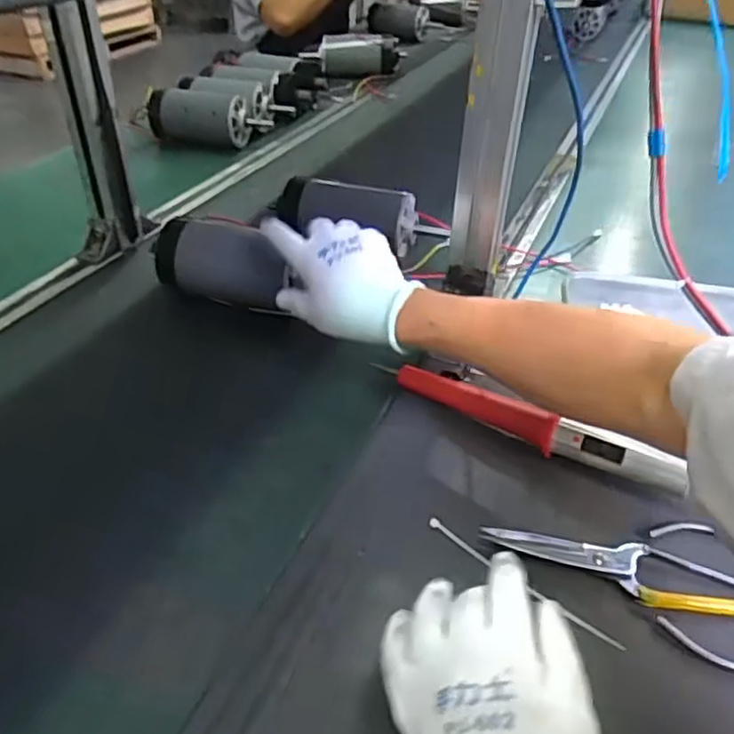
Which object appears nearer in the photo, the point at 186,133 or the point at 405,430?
the point at 405,430

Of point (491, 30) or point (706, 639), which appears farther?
point (491, 30)

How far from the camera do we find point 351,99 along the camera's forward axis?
4.161 feet

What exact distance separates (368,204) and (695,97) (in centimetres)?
113.7

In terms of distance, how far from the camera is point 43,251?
0.950 meters

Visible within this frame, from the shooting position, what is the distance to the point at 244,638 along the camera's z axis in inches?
15.85

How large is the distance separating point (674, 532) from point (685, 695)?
0.396 feet

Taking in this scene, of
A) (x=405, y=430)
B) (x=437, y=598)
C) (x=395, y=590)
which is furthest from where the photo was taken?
(x=405, y=430)

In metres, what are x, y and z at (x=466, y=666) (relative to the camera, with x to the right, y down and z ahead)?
(0.049, 0.145, 0.314)

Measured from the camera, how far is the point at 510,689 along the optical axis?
29.8cm

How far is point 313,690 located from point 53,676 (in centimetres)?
15.6

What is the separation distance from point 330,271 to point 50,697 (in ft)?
1.153

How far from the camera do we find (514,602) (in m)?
0.345

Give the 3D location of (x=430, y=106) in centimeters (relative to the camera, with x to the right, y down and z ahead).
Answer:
(12.5, -51.4, 127.4)

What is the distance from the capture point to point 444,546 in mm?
460

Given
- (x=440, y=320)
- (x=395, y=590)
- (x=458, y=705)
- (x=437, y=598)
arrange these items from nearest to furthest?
(x=458, y=705) → (x=437, y=598) → (x=395, y=590) → (x=440, y=320)

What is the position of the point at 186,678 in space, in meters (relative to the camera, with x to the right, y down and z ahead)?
(-0.107, 0.184, 0.383)

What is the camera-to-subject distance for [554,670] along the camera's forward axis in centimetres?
31.7

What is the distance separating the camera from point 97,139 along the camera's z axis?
27.67 inches

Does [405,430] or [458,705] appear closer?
[458,705]

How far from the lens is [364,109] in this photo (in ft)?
4.105

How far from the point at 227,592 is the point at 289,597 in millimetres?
42
